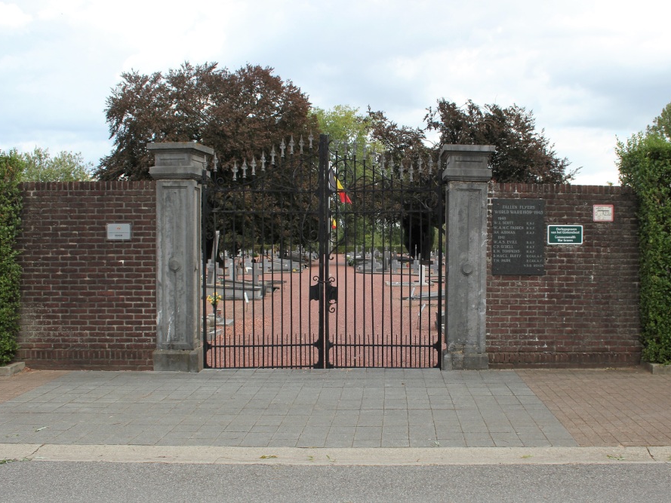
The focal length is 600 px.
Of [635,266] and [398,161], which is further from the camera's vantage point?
[398,161]

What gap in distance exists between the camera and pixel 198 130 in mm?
29694

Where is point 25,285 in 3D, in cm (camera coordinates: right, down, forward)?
(-424, 46, 831)

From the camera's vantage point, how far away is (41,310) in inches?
327

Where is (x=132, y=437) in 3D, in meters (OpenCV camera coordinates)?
(-1.90, 1.74, 5.68)

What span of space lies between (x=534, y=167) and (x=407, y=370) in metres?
18.1

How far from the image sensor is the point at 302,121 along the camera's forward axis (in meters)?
32.2

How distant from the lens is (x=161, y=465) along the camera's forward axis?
16.5 feet

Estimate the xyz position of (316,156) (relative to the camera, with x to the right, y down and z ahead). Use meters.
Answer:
(-0.26, -1.32, 8.36)

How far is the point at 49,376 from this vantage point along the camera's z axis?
8.02 m

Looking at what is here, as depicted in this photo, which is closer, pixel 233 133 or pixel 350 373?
pixel 350 373

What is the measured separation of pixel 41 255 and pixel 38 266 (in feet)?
0.54

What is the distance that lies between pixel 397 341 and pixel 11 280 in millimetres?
5982

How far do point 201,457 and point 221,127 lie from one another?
83.6 ft

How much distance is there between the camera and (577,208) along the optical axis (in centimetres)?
813

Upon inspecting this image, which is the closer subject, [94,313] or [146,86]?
[94,313]

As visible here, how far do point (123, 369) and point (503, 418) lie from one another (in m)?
5.10

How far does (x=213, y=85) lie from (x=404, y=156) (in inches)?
478

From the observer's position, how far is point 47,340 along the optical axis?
8.34m

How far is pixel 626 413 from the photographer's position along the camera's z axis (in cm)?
619

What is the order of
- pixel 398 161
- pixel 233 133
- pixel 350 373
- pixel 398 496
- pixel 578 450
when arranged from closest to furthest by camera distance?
pixel 398 496 → pixel 578 450 → pixel 350 373 → pixel 398 161 → pixel 233 133

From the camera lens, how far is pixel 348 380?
7663mm

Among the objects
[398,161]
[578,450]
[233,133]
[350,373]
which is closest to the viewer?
[578,450]
